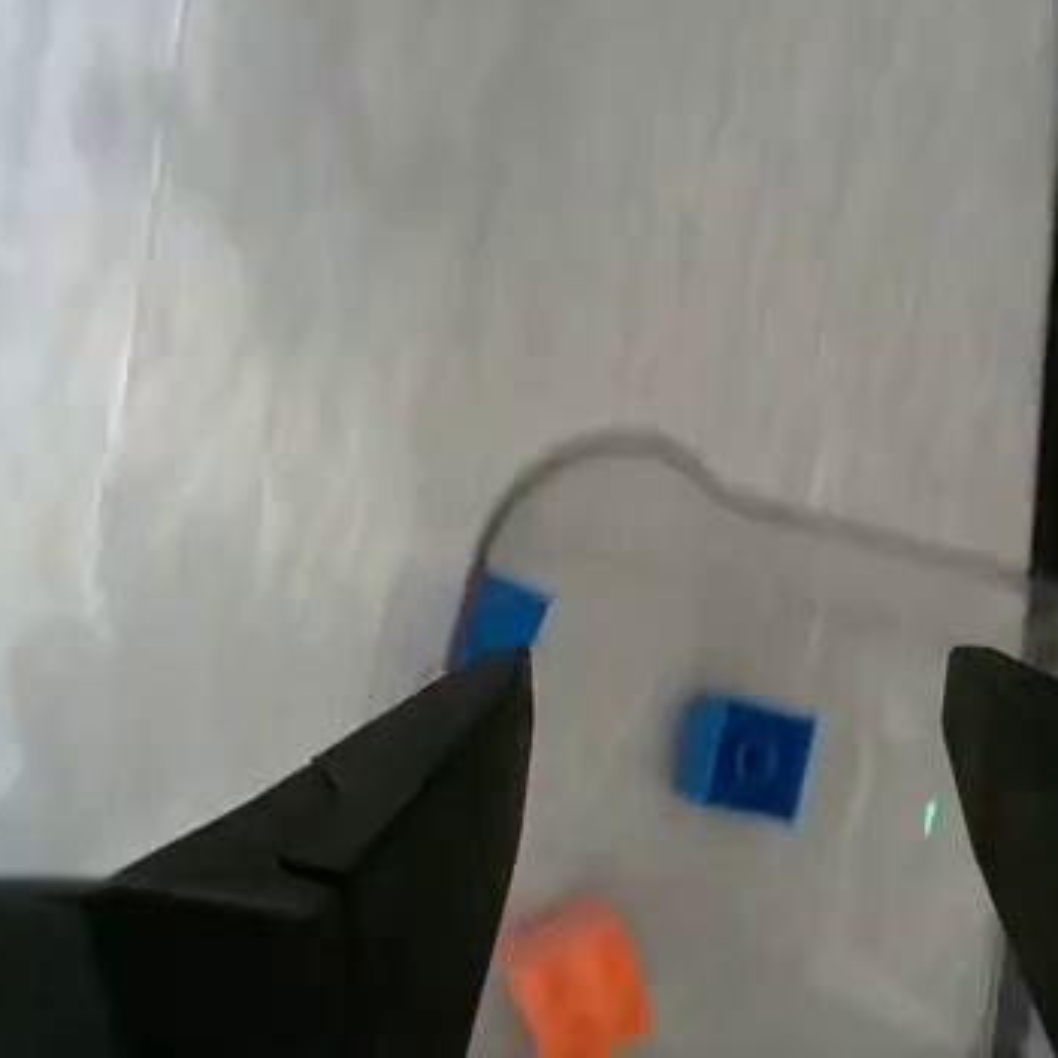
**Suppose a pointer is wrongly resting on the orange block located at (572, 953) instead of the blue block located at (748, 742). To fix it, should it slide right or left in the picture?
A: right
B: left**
A: right

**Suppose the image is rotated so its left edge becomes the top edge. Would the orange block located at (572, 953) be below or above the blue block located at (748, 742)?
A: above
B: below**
A: above

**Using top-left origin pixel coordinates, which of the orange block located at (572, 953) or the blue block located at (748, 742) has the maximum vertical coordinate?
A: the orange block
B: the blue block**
A: the orange block

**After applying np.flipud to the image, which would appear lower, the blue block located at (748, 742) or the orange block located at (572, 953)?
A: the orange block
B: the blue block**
B: the blue block

